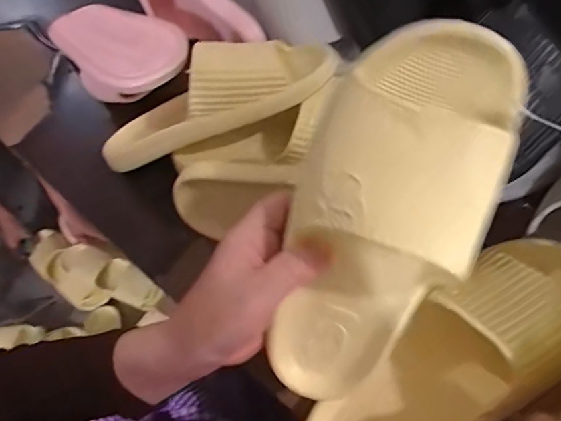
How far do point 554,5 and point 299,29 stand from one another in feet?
0.784

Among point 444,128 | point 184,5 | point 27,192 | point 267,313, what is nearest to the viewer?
point 444,128

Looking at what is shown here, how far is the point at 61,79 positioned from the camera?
0.554 meters

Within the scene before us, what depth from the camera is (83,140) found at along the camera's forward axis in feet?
1.651

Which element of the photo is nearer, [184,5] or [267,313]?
[267,313]

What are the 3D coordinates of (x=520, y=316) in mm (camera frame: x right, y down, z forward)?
(160, 71, 298)

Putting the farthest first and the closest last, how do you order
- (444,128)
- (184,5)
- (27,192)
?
(27,192) > (184,5) > (444,128)

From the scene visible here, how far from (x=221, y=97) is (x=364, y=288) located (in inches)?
8.22

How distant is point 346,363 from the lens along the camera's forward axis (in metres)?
0.303

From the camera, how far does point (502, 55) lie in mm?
228

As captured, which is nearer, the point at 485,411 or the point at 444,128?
the point at 444,128

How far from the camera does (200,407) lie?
52.6cm

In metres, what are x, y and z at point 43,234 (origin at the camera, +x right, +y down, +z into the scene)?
(-0.664, 0.065, 1.291)

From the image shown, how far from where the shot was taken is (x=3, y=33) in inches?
23.02

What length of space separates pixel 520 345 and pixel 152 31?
44.9cm

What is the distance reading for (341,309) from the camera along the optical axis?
0.948ft

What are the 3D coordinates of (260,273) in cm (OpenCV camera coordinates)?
(-1.2, 3.7, 26.6)

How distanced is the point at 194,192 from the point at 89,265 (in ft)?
3.043

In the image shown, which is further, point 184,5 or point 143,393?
point 184,5

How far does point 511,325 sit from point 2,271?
1378 millimetres

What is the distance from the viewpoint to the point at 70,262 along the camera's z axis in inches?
47.91

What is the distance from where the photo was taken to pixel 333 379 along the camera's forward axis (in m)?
0.307

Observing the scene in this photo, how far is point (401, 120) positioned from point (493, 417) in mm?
211
